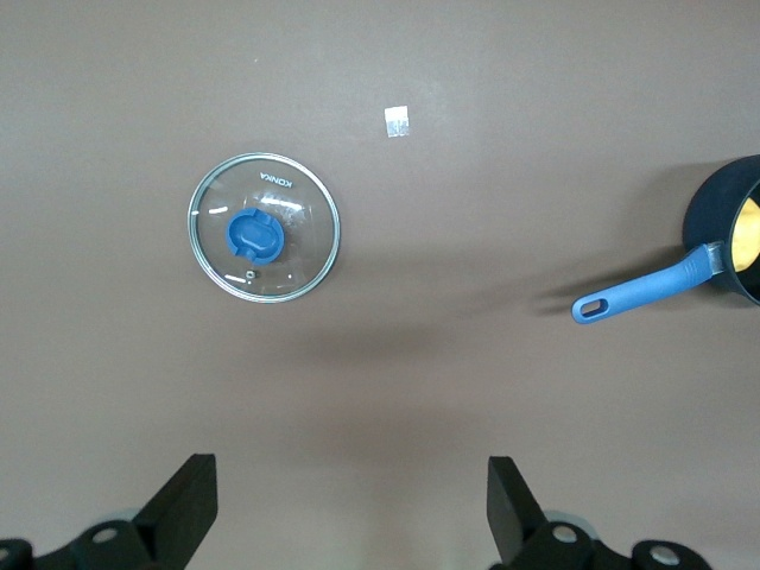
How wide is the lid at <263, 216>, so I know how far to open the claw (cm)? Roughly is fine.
17cm
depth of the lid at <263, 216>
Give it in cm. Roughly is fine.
It's about 48cm away.
